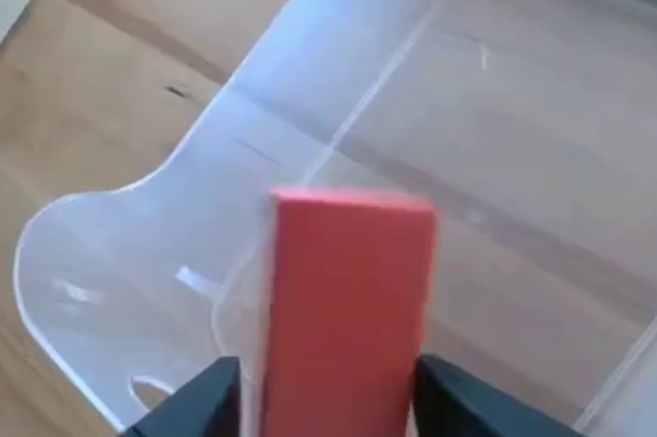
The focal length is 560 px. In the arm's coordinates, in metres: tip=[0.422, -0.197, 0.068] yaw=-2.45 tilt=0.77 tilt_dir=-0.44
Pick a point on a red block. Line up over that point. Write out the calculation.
Red block: pixel (347, 343)
Going straight down, the gripper lands at: (332, 377)
Offset right in the picture ≈ 0.007 m
Offset up in the picture ≈ 0.003 m
Picture right, in the arm's axes = (cos(yaw), sin(yaw)) = (cos(-2.45), sin(-2.45)) = (-0.770, -0.638)
Picture up, in the arm's axes = (-sin(yaw), cos(yaw)) = (0.638, -0.770)
Move = offset right × picture right + offset up × picture up = 0.007 × (-0.770, -0.638) + 0.003 × (0.638, -0.770) = (-0.003, -0.007) m
Goal = tip + move = (0.422, -0.197) + (-0.003, -0.007) = (0.419, -0.204) m
Distance to move = √((-0.003)² + (-0.007)²) = 0.008 m
Lined up to begin with (within 0.02 m)? 0.008 < 0.02, so yes
